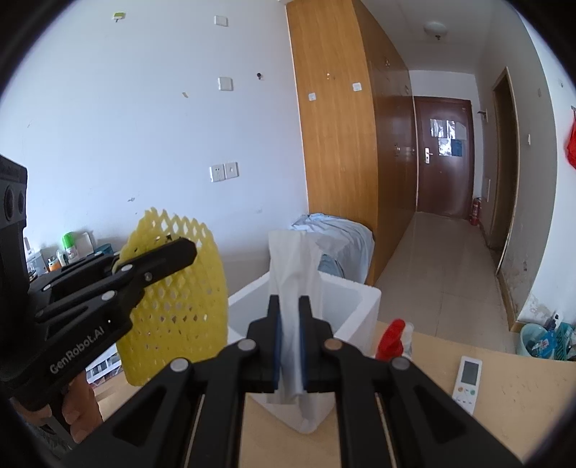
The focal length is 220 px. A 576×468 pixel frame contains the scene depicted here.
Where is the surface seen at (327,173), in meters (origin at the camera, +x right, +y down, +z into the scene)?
(0.293, -0.540, 1.579)

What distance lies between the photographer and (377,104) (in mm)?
1207

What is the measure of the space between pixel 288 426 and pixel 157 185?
3.314 ft

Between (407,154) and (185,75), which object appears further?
(407,154)

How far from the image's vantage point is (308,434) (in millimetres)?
228

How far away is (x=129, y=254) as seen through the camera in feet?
0.349

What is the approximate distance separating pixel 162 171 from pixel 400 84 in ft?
8.526

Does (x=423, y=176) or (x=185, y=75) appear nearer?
(x=185, y=75)

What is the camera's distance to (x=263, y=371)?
0.067 metres

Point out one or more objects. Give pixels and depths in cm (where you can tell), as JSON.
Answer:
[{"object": "upright white tissue", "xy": [296, 285], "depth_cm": 12.1}, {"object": "white foam box", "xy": [356, 306]}]

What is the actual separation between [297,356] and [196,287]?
8.8 cm

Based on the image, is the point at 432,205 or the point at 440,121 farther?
the point at 432,205

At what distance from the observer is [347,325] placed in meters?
0.226

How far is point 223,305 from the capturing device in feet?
0.519

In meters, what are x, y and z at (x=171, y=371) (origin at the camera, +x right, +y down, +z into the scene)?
(-0.040, 0.043, 0.059)

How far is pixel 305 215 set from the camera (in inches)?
70.39

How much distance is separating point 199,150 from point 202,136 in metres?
0.077

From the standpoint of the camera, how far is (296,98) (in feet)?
4.683
